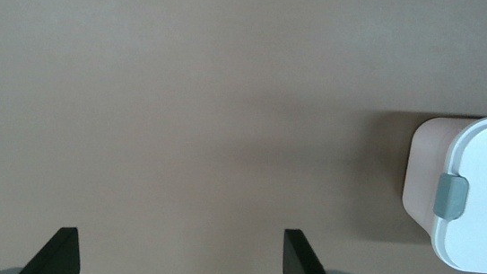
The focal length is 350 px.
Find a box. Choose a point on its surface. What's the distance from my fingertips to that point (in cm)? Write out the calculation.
Where the fingertips would meet: pixel (181, 247), depth ≈ 16.4 cm
Box: pixel (460, 192), depth ≈ 48.8 cm
Forward = object depth - fingertip depth = 48.8 - 16.4 = 32.4 cm
Right of the fingertips ≈ 37.6 cm
Down from the fingertips ≈ 4.6 cm
Total distance = sqrt(forward^2 + right^2 + down^2) = sqrt(32.4^2 + 37.6^2 + 4.6^2) = 49.8 cm
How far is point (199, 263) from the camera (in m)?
0.69
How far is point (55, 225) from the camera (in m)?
0.68
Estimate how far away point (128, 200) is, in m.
0.67
